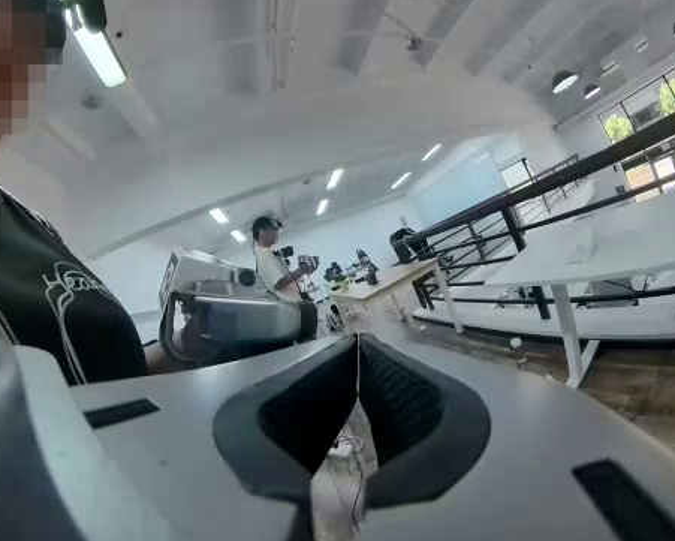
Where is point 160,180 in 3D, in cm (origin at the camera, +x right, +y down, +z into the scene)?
(-221.8, -100.8, 231.3)

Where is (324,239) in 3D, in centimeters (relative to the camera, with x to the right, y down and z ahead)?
(-41.2, -93.3, 675.7)

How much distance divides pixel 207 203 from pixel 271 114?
141.5cm

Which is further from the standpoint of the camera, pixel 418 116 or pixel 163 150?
pixel 418 116

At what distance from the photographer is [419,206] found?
6482 millimetres

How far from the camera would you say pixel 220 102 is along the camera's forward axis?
2.323 metres

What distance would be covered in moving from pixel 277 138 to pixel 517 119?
5.317 m

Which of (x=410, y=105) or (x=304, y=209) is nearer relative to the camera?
(x=410, y=105)

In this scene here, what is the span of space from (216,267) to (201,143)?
10.151 ft

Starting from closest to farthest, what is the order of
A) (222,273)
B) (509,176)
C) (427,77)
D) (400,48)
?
(222,273), (400,48), (427,77), (509,176)

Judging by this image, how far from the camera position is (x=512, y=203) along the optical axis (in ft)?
3.797

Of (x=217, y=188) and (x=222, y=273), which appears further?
(x=217, y=188)

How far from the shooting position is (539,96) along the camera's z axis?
3.765m

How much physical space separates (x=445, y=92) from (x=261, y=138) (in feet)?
11.346

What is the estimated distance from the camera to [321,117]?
2656 mm

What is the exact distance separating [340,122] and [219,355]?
3.306 m

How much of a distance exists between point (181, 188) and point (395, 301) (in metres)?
3.225

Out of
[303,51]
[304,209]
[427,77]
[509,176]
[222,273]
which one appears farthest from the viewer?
[304,209]

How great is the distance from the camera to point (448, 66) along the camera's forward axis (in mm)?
3103

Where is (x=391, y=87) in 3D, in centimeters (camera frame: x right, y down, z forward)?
(83.4, -294.7, 287.1)

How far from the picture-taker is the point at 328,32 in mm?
1870

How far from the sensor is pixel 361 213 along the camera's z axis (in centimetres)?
676.6

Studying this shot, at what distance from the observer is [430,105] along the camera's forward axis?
3.039 m
